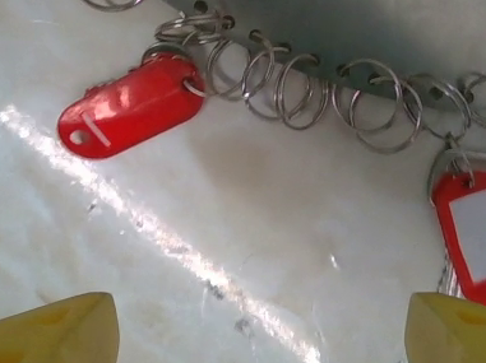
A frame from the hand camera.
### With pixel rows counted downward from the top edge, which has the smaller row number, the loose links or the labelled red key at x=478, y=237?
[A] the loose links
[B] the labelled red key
A

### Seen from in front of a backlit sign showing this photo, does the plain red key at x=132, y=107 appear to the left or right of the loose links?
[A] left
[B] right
A

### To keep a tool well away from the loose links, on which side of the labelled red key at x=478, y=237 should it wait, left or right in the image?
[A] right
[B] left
A

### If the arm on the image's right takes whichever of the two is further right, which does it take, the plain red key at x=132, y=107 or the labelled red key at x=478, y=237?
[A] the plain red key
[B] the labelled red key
B

